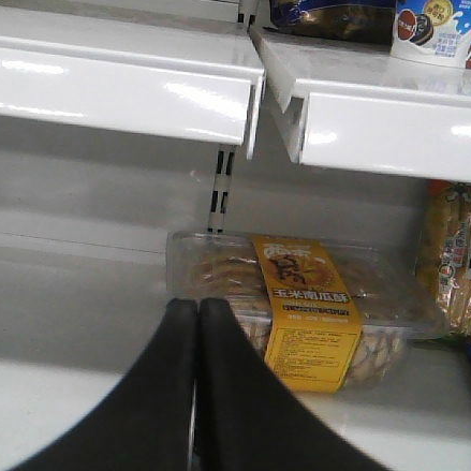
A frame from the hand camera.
Operator: my fingertips and the yellow label at (315, 319), less than 0.55 metres apart? Reply YES or NO.
Robot: YES
